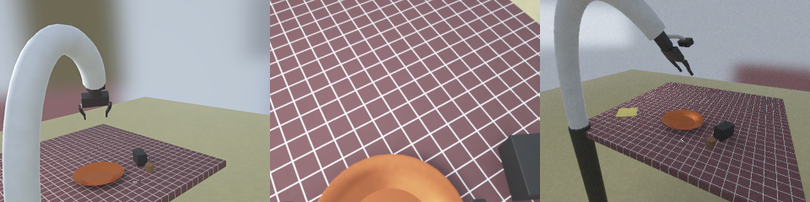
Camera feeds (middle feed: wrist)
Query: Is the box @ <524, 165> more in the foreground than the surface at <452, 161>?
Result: Yes
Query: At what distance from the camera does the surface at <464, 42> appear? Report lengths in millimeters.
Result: 488
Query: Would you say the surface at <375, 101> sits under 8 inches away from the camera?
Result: No
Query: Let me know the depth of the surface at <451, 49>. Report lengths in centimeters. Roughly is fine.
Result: 48
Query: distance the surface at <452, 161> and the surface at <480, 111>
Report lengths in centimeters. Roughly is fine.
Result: 10
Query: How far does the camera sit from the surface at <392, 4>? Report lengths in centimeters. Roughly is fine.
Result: 55
